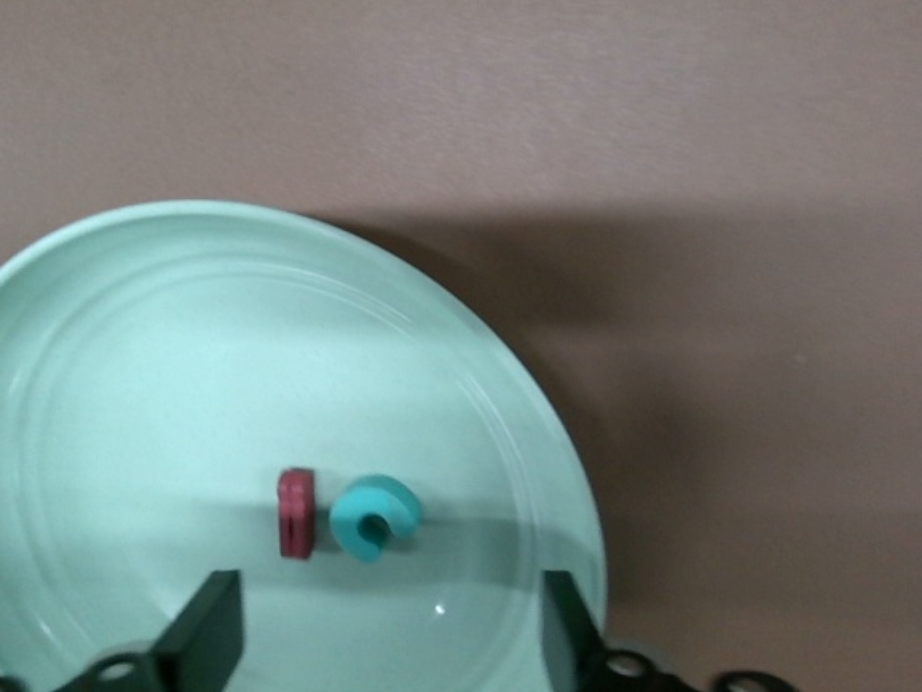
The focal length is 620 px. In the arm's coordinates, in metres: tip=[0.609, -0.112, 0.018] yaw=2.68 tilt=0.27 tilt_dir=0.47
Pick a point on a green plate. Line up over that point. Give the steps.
Green plate: pixel (109, 322)
Where the gripper would land: (404, 555)
Gap right in the picture ≈ -0.082 m
Gap up in the picture ≈ 0.069 m
Picture right, in the arm's axes = (cos(yaw), sin(yaw)) = (cos(2.68), sin(2.68)) = (-0.895, 0.445)
Picture up, in the arm's axes = (-sin(yaw), cos(yaw)) = (-0.445, -0.895)
Move = gap right × picture right + gap up × picture up = -0.082 × (-0.895, 0.445) + 0.069 × (-0.445, -0.895) = (0.043, -0.098) m
Target = tip + move = (0.609, -0.112) + (0.043, -0.098) = (0.652, -0.210) m
Length of the move = √(0.043² + (-0.098)²) = 0.107 m
Lined up already (within 0.02 m)? 0.107 ≥ 0.02, so no
